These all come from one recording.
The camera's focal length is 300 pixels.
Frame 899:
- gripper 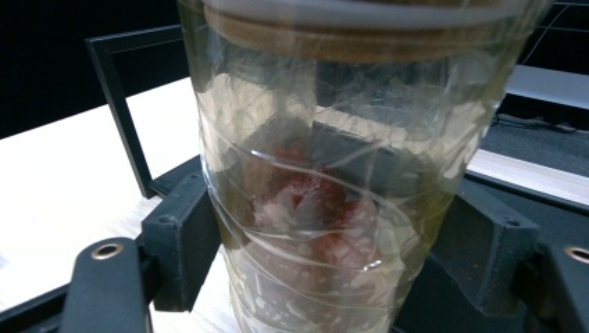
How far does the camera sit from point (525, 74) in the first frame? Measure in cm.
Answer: About 139.1 centimeters from the camera.
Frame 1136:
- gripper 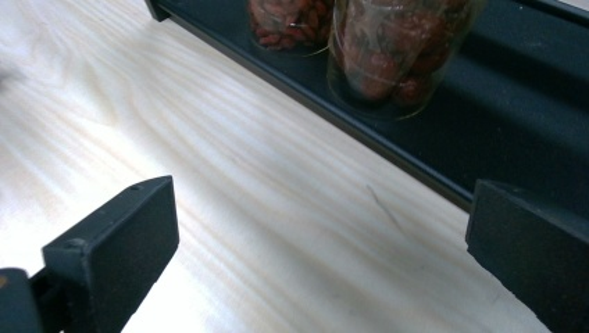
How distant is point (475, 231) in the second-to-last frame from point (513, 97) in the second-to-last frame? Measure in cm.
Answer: I get 188.7 centimeters.
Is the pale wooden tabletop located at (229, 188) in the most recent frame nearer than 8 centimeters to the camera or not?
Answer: no
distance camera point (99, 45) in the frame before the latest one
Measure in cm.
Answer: That's 20.3 centimeters.
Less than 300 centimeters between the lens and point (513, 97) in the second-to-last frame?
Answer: yes
